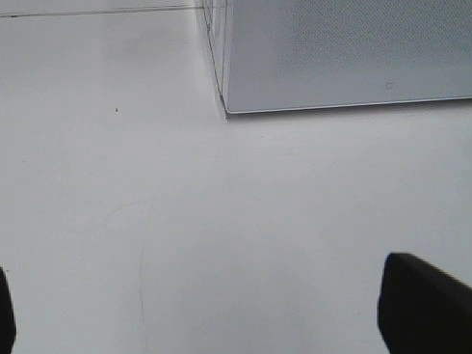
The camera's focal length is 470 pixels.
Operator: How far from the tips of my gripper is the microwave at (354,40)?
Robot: 16.8 inches
